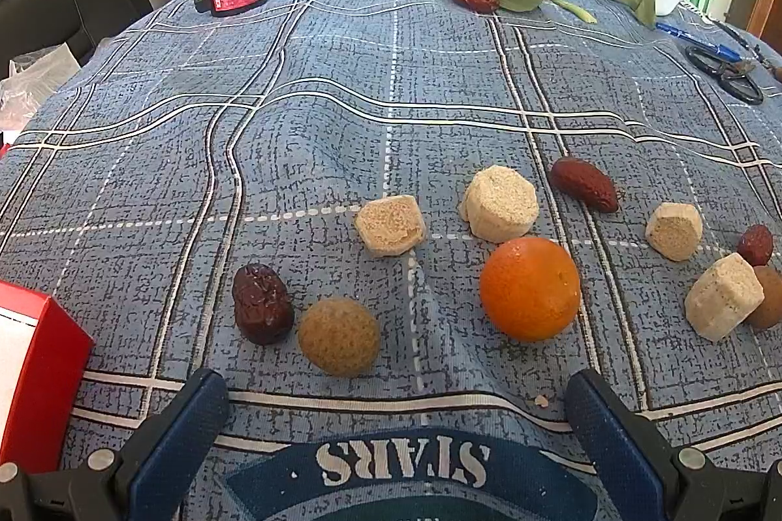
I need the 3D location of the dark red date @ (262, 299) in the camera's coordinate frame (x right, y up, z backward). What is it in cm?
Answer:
(-4.1, -1.3, -11.7)
